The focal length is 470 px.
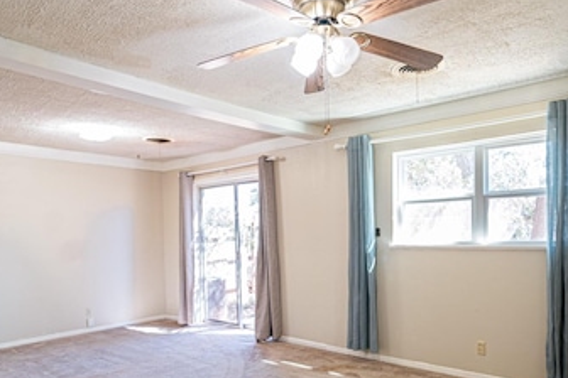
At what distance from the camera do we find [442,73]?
3.40 meters

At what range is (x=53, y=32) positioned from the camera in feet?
9.03

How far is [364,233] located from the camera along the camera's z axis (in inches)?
177

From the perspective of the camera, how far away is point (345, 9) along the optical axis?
7.53 ft

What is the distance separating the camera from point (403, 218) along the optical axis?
4.49m

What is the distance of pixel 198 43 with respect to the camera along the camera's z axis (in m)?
2.86

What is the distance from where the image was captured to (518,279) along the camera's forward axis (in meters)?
3.60

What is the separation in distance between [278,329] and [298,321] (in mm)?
286

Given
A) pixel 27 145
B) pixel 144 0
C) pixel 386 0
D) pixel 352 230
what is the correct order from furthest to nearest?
1. pixel 27 145
2. pixel 352 230
3. pixel 144 0
4. pixel 386 0

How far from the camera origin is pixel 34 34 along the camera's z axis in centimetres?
277

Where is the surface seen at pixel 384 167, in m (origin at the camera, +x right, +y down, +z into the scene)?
(0.98, -0.18, 4.56)

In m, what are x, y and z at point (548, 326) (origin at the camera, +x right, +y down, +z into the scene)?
(1.97, 1.03, 3.30)

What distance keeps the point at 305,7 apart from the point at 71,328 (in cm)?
541

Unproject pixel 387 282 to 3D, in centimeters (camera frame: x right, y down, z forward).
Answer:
(101, 92, 442)

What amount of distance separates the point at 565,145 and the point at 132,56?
3006 millimetres

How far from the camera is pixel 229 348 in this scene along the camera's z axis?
16.7 ft

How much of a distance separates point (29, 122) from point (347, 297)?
3475 mm

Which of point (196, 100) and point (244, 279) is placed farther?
point (244, 279)

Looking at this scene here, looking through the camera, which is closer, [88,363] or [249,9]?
[249,9]

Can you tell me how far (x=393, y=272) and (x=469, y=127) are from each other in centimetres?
147

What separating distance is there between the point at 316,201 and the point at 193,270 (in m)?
2.49

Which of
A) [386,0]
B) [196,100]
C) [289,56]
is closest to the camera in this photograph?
[386,0]

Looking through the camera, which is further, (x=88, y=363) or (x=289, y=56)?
(x=88, y=363)
